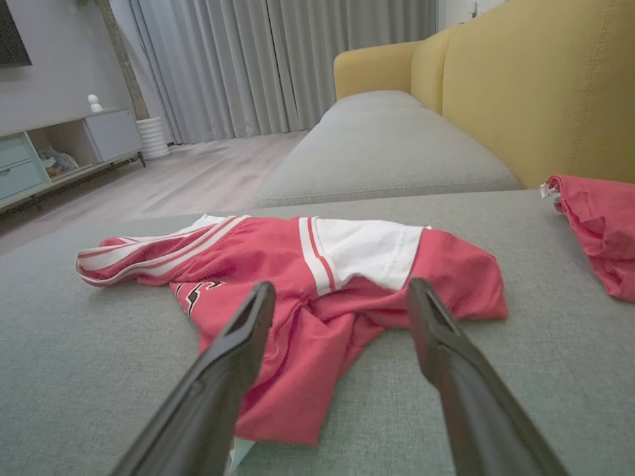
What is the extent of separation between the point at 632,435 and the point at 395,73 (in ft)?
9.22

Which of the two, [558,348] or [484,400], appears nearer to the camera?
[484,400]

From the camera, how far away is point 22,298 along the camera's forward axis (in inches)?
13.59

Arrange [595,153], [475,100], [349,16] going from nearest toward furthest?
1. [595,153]
2. [475,100]
3. [349,16]

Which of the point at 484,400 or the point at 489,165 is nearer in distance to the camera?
the point at 484,400

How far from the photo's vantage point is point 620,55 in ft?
1.44

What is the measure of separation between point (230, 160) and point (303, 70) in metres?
1.43

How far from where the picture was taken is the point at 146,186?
93.19 inches

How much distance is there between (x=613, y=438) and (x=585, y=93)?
0.54 metres

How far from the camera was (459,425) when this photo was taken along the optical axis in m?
0.06

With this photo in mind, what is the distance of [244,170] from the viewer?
7.927 feet

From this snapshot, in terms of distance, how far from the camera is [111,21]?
2.91 metres

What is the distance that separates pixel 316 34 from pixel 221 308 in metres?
3.73

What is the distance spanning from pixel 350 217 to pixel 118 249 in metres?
0.24

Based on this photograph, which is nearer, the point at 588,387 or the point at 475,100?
the point at 588,387

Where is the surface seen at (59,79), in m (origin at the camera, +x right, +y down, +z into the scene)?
(-1.945, -1.201, 2.594)

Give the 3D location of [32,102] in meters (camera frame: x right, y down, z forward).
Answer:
(-1.973, -0.942, 2.369)

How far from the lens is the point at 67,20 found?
8.896ft

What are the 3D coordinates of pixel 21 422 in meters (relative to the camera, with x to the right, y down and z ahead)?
(-0.195, 0.121, 0.207)

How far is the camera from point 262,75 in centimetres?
358.3

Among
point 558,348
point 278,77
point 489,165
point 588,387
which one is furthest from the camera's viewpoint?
point 278,77

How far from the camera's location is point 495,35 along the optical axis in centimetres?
81.5

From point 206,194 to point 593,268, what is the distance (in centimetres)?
199.6
